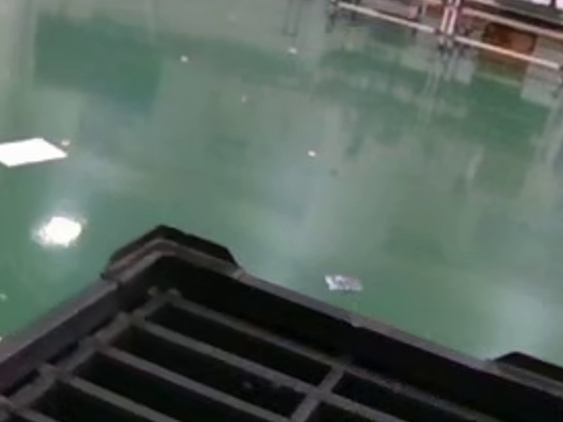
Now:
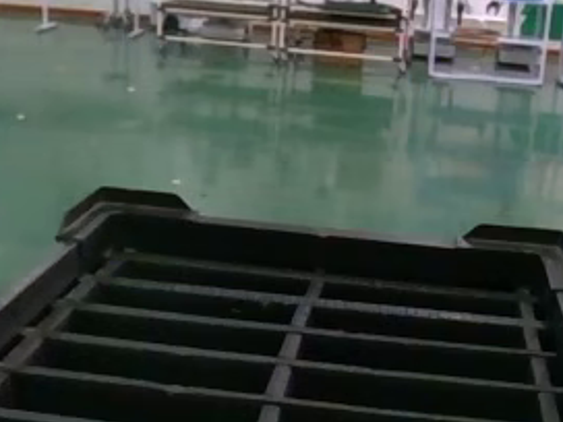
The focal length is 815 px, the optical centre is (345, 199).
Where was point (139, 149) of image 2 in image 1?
[286, 113]
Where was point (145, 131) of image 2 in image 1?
[296, 95]
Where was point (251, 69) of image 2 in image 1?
[415, 49]
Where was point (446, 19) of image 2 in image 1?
out of view
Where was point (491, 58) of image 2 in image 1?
out of view
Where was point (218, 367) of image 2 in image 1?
out of view
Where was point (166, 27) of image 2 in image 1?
out of view
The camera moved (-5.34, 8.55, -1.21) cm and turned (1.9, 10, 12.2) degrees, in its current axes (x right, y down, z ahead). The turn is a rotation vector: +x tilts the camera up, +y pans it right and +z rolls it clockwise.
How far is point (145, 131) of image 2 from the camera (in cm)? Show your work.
Same point in image 1: (296, 95)
Lens distortion: small
Corrected for the turn = (296, 95) rotated by (-1.9, -10, -12.2) degrees = (133, 148)
Parallax in y = 148 - 131 = 17 px
Pixels from centre = 148 - 199 = -51 px
Depth = (focal length · move down - pixels from centre · move ahead) / parallax = (815 · 8.55 - (-51) · (-1.21)) / 17 = (6968.25 - 61.71) / 17 = 6906.54 / 17 = 406.3 cm
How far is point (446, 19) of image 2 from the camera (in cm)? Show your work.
Same point in image 1: out of view, so can't triangulate
Depth by eye ≈ 625.6 cm
